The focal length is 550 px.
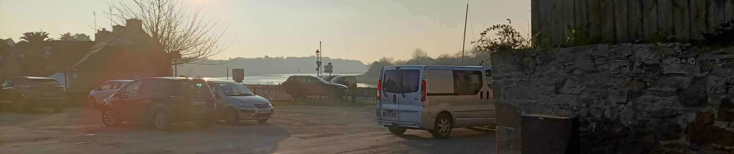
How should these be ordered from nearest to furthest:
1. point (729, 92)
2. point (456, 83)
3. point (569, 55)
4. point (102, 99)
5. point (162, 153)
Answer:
point (729, 92) → point (569, 55) → point (162, 153) → point (456, 83) → point (102, 99)

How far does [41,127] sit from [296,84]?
670 inches

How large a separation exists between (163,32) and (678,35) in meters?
26.0

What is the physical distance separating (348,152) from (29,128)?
9.97 m

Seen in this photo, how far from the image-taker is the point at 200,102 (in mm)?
14367

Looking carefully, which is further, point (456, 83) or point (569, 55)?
point (456, 83)

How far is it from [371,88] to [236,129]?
1409 cm

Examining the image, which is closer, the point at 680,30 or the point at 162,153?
the point at 680,30

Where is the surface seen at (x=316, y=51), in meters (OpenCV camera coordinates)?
(-4.14, -2.09, 45.59)

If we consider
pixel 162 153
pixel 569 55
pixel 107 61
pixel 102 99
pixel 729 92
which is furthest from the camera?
pixel 107 61

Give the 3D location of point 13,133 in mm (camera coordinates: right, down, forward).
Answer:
(-8627, 1381, 13453)

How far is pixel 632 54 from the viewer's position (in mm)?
6273

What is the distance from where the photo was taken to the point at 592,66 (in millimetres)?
6691

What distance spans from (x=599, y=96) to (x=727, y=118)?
1372 millimetres

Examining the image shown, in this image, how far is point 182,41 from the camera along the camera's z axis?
94.2ft

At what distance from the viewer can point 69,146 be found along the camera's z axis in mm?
10773

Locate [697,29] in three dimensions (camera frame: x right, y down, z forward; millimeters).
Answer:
(3595, -518, 5992)

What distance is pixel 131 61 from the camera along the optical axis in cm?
4591

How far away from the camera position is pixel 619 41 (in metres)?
6.72

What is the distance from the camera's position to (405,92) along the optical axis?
12086mm

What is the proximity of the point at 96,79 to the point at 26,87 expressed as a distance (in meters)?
32.2

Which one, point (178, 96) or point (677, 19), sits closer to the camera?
point (677, 19)

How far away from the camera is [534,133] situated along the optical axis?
682 cm
